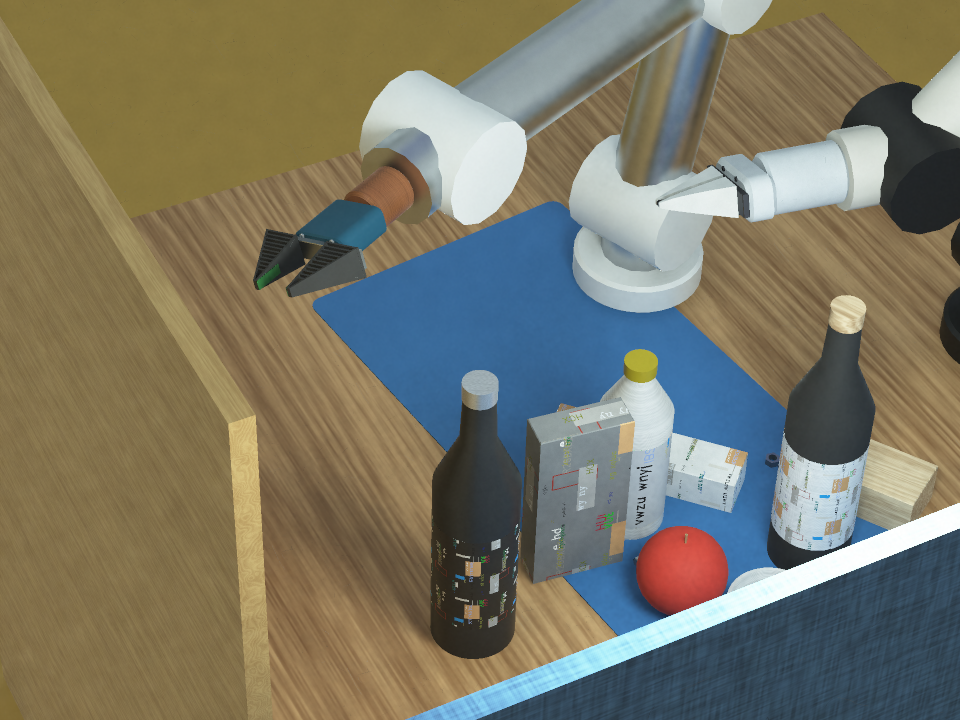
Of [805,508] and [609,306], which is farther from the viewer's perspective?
[609,306]

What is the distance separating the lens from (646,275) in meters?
2.486

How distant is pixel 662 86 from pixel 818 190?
262 mm

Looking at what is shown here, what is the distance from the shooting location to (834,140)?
2199mm

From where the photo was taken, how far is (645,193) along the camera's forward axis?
2423mm

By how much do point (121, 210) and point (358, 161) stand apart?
0.885 m

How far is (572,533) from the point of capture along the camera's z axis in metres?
2.192

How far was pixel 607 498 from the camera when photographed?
217.7 cm

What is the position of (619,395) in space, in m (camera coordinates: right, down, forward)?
(0.124, 0.032, 2.171)

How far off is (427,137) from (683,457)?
40.4 cm

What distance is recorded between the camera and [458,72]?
3900mm

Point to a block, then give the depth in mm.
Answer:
[894,486], 2261 mm

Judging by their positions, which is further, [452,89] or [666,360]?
[666,360]

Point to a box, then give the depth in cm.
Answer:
(576,489), 215.4 cm

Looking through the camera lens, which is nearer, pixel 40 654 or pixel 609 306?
pixel 609 306

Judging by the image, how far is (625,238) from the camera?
96.32 inches

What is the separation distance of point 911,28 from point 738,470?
6.272 feet

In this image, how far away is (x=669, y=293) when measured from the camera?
8.143 ft

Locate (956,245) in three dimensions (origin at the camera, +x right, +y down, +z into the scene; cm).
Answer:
(47.3, -11.4, 242.0)
